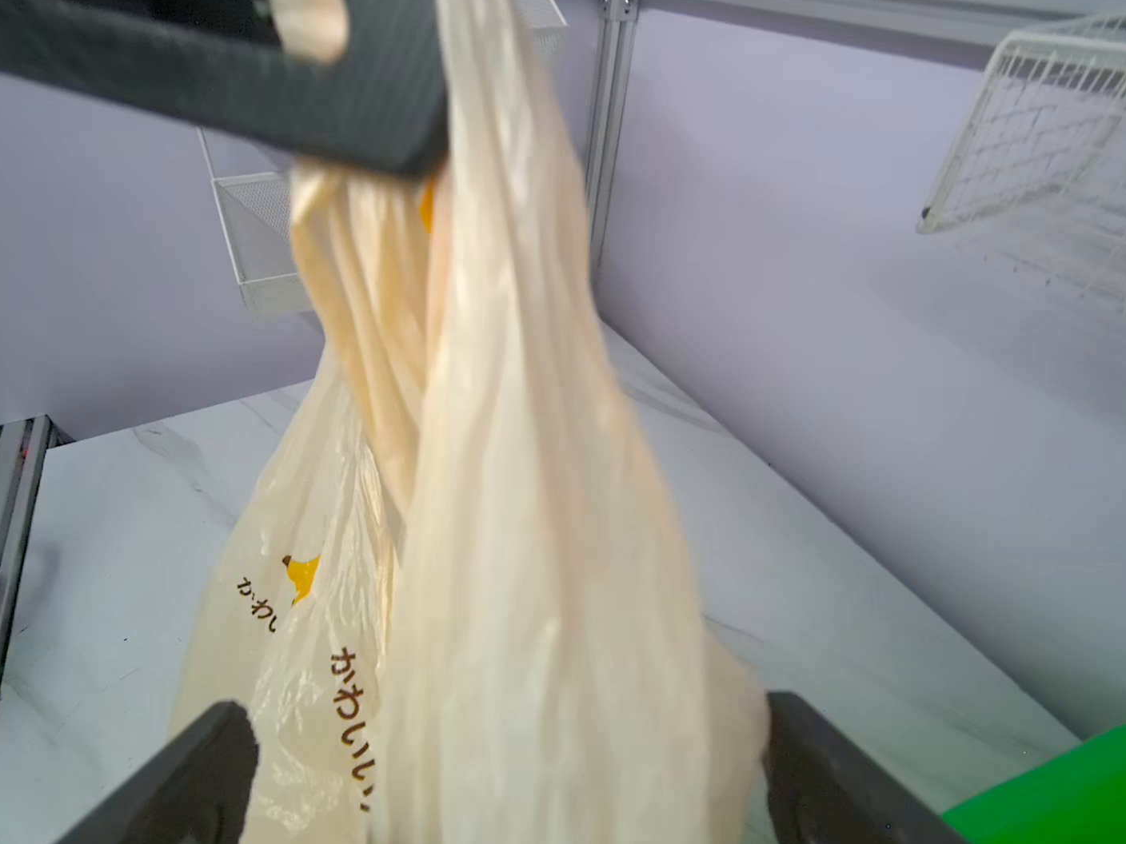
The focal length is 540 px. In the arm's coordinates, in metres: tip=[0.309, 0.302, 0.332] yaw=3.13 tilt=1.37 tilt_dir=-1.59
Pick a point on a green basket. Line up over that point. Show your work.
Green basket: at (1070, 839)
Going straight down, the gripper lands at: (492, 723)
Offset right in the picture ~ 0.348 m
Offset up in the picture ~ 0.057 m (measured in the arm's xy plane; from this camera angle, the point appears below the landing spot)
Picture right, in the arm's axes = (cos(yaw), sin(yaw)) = (cos(3.13), sin(3.13)) = (-1.000, 0.012)
Picture up, in the arm's axes = (-sin(yaw), cos(yaw)) = (-0.012, -1.000)
Move = offset right * picture right + offset up * picture up = 0.348 * (-1.000, 0.012) + 0.057 * (-0.012, -1.000) = (-0.349, -0.053) m
Goal = tip + move = (0.309, 0.302) + (-0.349, -0.053) = (-0.040, 0.249) m
Distance to move = sqrt((-0.349)**2 + (-0.053)**2) = 0.353 m
Lined up to begin with (within 0.02 m)? 0.353 >= 0.02, so no
